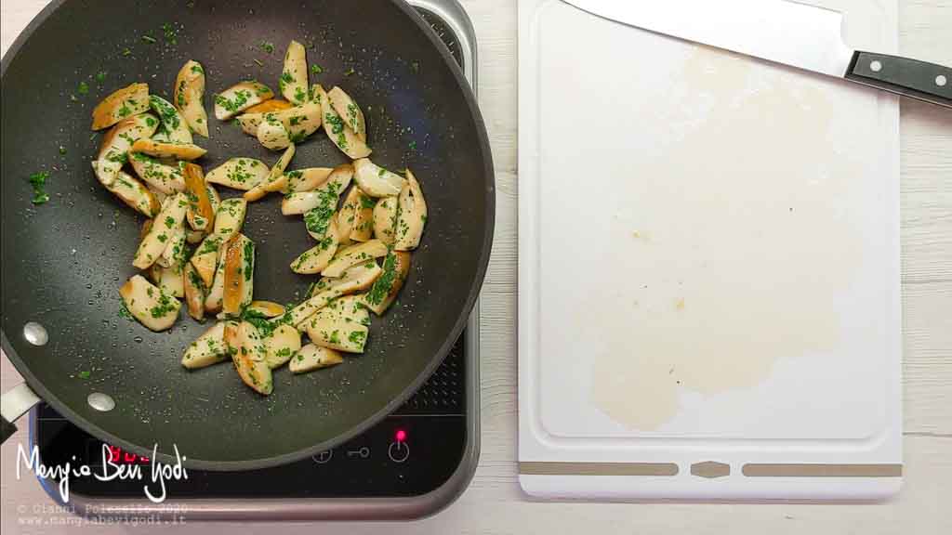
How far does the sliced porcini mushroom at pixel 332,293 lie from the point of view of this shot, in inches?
27.8 in.
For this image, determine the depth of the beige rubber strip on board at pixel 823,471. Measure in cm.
72.7 cm.
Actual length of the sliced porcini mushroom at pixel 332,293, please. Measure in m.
0.072 m.
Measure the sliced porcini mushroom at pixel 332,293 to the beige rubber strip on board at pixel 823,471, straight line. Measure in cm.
32.9 cm.
